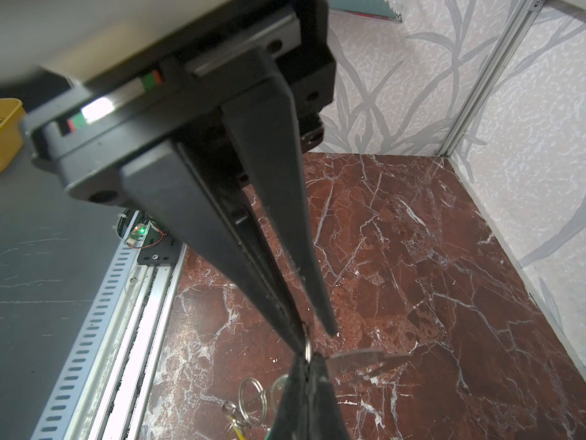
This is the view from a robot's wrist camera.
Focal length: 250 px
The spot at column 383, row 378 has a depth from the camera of 39 cm.
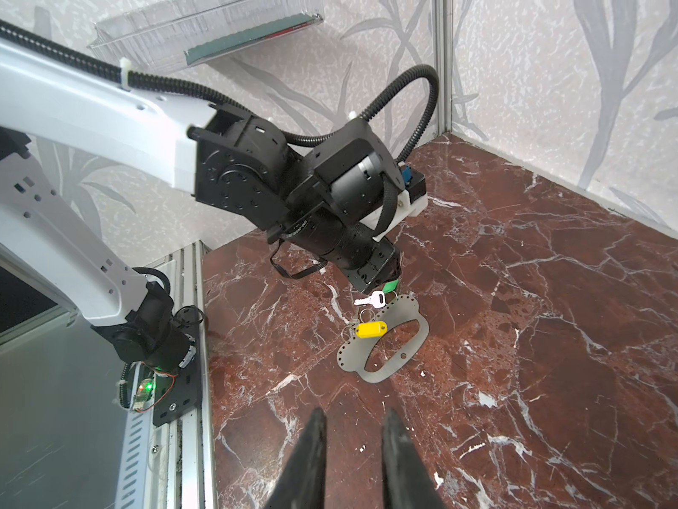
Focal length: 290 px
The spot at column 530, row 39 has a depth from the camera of 51 cm.
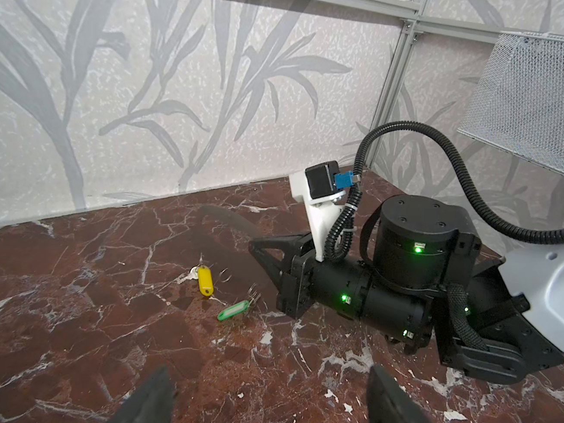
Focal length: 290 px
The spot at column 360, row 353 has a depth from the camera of 41 cm.
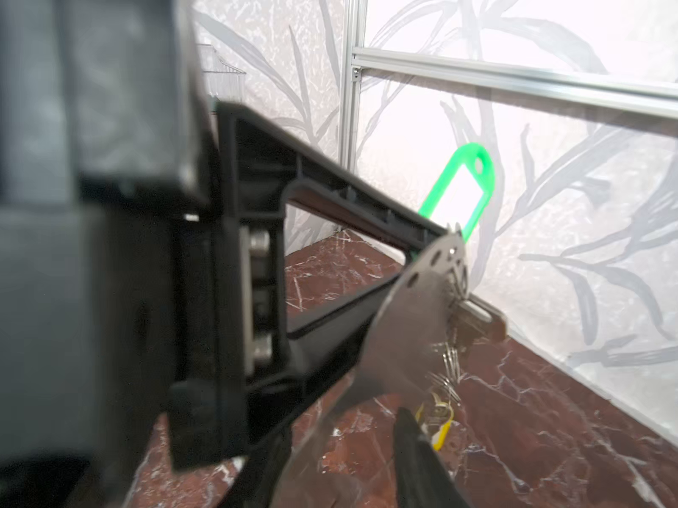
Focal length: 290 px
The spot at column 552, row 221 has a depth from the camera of 47 cm.
